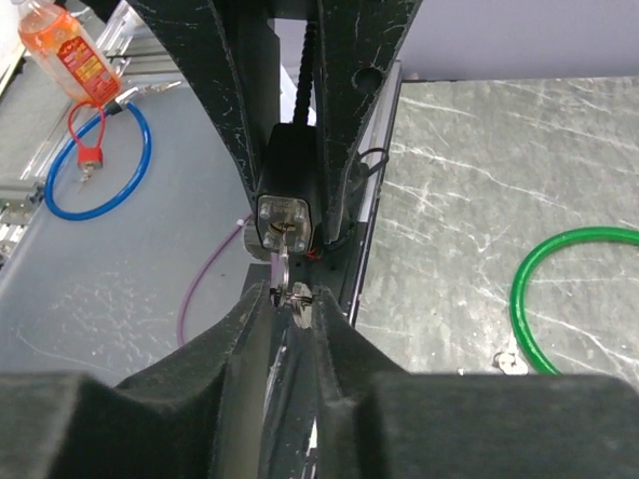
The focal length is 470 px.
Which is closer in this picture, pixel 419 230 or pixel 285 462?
pixel 285 462

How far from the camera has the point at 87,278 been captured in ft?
1.967

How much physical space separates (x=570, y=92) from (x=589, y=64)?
55 mm

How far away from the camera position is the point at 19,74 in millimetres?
2502

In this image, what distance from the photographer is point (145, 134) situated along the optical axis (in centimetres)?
69.7

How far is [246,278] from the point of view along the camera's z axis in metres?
0.542

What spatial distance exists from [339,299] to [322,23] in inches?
16.29

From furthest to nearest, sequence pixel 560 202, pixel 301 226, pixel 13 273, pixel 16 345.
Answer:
pixel 13 273
pixel 16 345
pixel 560 202
pixel 301 226

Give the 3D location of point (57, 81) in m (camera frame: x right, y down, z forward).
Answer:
(-0.421, -0.254, 0.737)

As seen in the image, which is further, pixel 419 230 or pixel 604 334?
pixel 419 230

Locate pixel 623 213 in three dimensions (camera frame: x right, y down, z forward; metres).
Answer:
(0.313, -0.027, 0.486)

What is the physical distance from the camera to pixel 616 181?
50.7cm

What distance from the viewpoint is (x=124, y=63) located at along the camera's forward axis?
0.860 m

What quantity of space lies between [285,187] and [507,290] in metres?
0.392

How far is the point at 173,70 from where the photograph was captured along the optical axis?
0.804m

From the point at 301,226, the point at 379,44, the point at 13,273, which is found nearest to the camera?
the point at 379,44

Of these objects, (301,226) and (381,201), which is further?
(381,201)

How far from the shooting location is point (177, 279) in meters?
0.564

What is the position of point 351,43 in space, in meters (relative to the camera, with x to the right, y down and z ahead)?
(0.007, -0.045, 0.107)

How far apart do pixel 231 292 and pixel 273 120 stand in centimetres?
39.4

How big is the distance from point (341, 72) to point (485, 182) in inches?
18.32

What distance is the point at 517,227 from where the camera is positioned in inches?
19.91

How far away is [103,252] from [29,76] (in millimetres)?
2424
